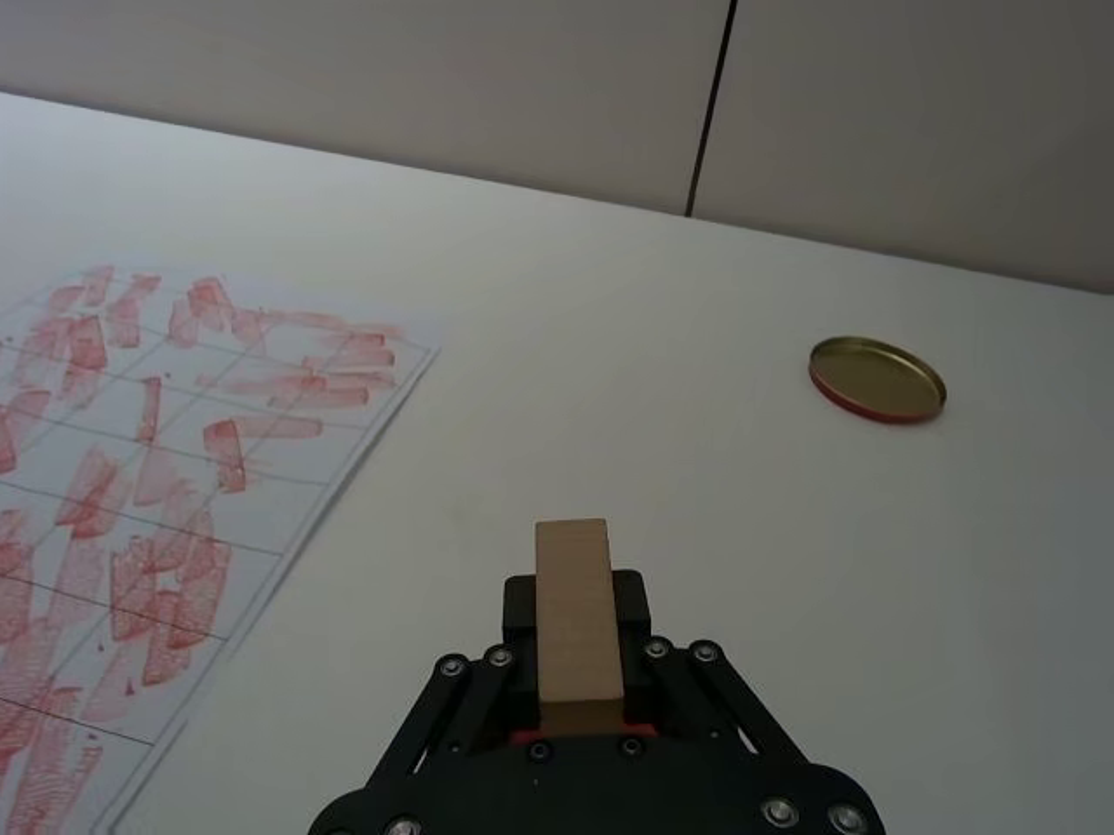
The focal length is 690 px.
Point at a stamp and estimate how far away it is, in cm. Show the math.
Position in the image: (577, 606)
Opposite edges: (536, 629), (618, 625)
Size in the image = sqrt((618 - 536)^2 + (629 - 625)^2) = 82 px
Physical size: about 1.8 cm
Depth = focal length * physical size / size in the image = 690 * 1.8 / 82 = 15.1 cm
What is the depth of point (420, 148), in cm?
49.0
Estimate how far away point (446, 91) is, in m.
0.461
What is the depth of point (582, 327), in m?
0.351
